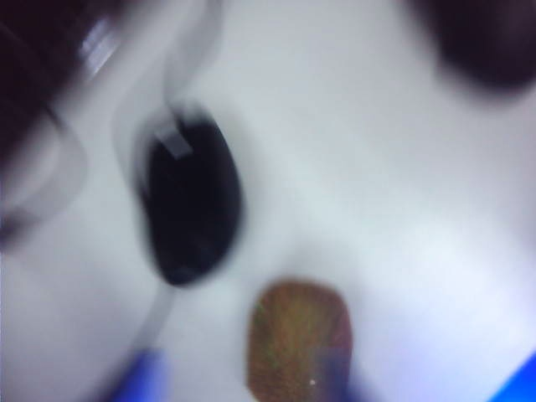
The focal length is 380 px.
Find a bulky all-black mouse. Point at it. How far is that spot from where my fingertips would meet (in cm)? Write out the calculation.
Where the fingertips would meet: at (237, 354), depth ≈ 9.5 cm
Bulky all-black mouse: at (190, 193), depth ≈ 21.8 cm
Ahead = object depth - fingertip depth = 21.8 - 9.5 = 12.3 cm
Right of the fingertips ≈ -3.9 cm
Down from the fingertips ≈ -4.3 cm
Total distance = sqrt(ahead^2 + right^2 + down^2) = sqrt(12.3^2 + (-3.9)^2 + (-4.3)^2) = 13.6 cm
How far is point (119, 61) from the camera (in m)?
0.280
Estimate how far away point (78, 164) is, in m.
0.272
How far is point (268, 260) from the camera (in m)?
0.245
